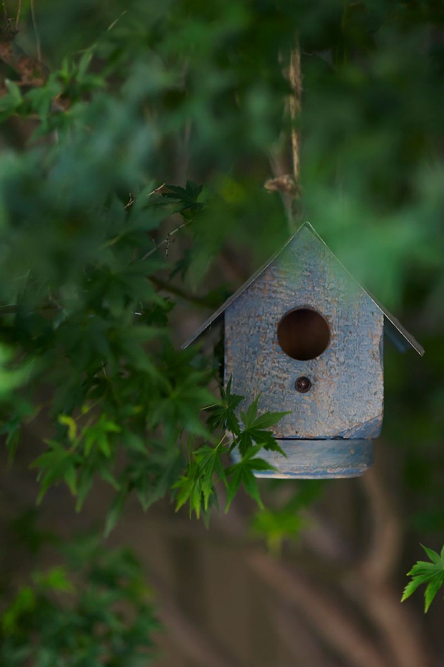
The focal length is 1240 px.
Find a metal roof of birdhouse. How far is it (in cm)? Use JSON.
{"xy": [390, 320], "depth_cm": 76.2}
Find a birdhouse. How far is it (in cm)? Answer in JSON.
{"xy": [311, 359], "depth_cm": 79.8}
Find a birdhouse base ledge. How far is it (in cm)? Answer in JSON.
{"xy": [317, 459], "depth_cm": 75.8}
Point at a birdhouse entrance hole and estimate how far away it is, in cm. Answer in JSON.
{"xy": [303, 333], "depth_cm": 85.9}
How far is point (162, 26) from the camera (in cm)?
92.4
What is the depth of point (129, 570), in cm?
113.9
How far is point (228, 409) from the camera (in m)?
0.71
